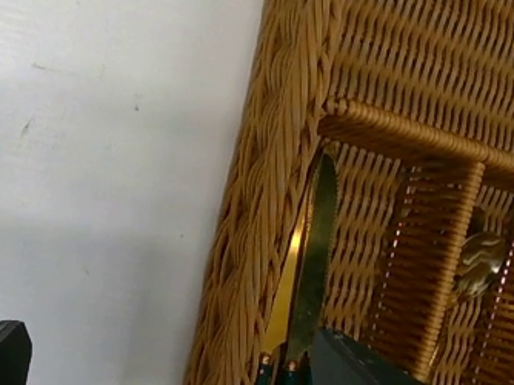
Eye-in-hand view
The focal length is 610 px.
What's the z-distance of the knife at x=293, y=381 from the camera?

31.6 centimetres, roughly.

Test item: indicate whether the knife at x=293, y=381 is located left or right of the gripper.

The knife at x=293, y=381? right.

